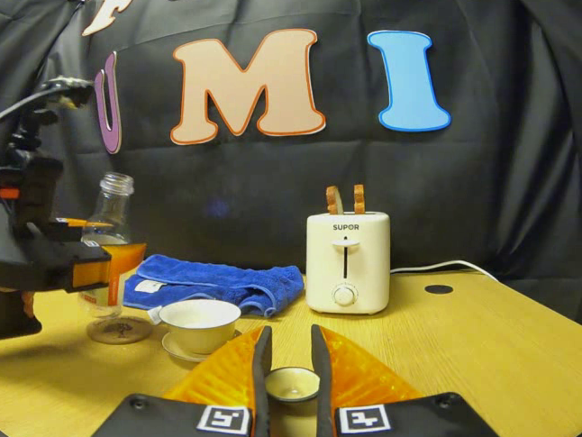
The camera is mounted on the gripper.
Treating the picture as a map oriented with north at the top, which is further south: the cup or the white toaster?
a) the cup b) the white toaster
Answer: a)
After turning this image 90 degrees to the left, is the cup in the bottom or top half?
a) top b) bottom
Answer: b)
Suppose the cup stays put and the white toaster gets nudged toward it. Seen from the camera, does the white toaster slide left or right?
a) left b) right
Answer: a)
